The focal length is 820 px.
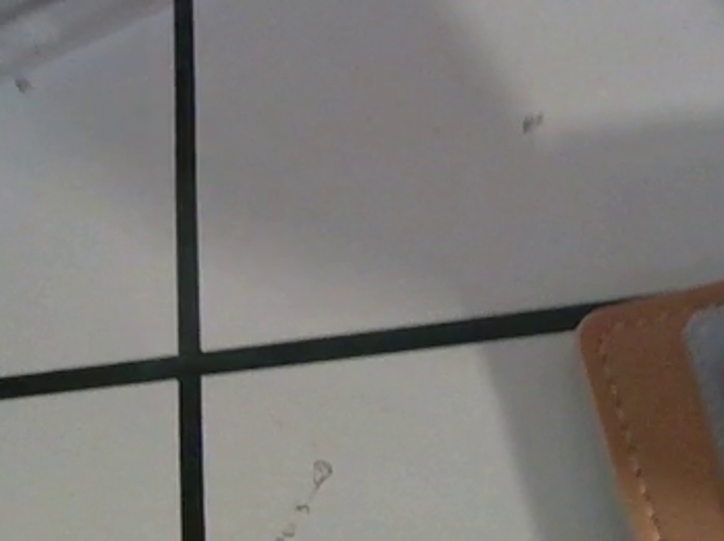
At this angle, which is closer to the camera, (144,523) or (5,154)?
(144,523)

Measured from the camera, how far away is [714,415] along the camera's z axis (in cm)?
10.8

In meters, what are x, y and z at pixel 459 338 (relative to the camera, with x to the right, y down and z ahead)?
(0.014, 0.010, 0.122)

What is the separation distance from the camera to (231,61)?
0.467ft

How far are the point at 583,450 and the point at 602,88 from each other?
0.181 feet

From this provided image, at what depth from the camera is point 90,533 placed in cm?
12.8

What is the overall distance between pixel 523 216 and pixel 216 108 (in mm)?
56

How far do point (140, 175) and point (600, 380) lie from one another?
3.25 inches

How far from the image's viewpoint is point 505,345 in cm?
12.0

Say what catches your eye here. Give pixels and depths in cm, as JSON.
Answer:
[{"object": "card holder", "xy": [654, 490], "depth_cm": 10.8}]

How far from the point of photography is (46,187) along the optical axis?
14.5 cm

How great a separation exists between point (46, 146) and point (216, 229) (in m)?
0.038

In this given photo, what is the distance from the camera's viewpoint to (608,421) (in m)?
0.112

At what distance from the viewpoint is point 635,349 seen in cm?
11.4

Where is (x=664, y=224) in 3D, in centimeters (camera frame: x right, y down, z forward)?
(4.4, -0.7, 11.9)

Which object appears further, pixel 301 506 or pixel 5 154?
pixel 5 154

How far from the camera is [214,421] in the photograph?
0.128 meters
